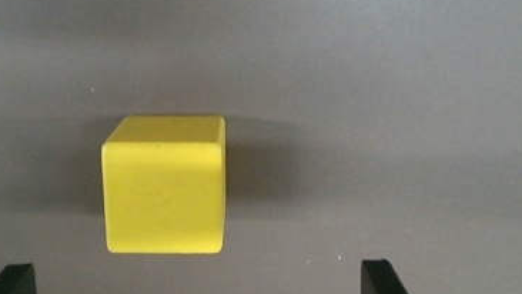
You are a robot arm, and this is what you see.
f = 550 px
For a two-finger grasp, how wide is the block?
roughly 0.054 m
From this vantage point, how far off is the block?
The block sits about 0.238 m away.
